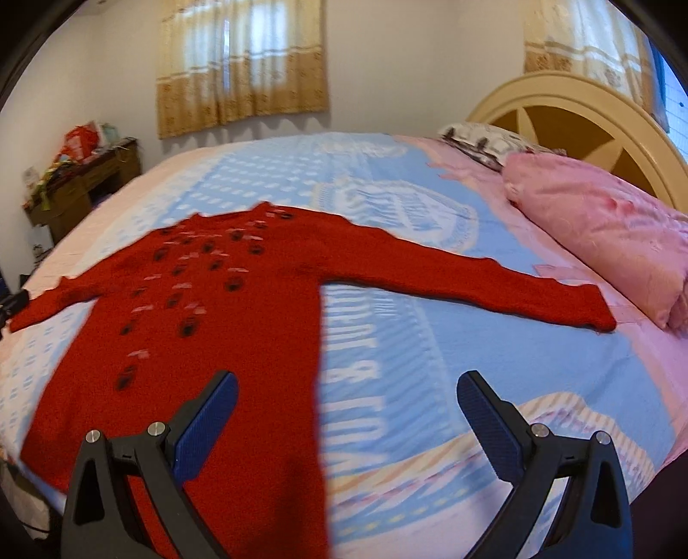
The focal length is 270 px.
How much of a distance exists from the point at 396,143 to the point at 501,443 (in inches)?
46.76

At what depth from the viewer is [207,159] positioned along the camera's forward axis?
879mm

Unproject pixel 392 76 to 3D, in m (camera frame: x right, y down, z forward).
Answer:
(0.372, -1.746, 1.542)

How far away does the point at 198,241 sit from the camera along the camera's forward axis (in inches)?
15.36

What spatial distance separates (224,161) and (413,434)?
3.226 ft

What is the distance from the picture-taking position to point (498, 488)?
0.11 metres

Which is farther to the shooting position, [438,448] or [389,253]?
[389,253]

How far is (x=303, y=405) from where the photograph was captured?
174mm

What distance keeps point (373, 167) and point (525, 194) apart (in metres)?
0.41

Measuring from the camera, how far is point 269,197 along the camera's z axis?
525 mm

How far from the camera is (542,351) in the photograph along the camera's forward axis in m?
0.21

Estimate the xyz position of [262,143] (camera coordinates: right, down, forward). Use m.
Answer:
(-0.379, -0.695, 1.020)

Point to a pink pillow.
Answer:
(602, 241)

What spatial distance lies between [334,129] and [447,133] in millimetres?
1159

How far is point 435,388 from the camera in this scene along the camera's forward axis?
7.42 inches

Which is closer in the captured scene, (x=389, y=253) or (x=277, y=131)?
(x=389, y=253)

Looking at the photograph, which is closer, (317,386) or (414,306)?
(317,386)

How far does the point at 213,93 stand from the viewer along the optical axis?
145.5cm
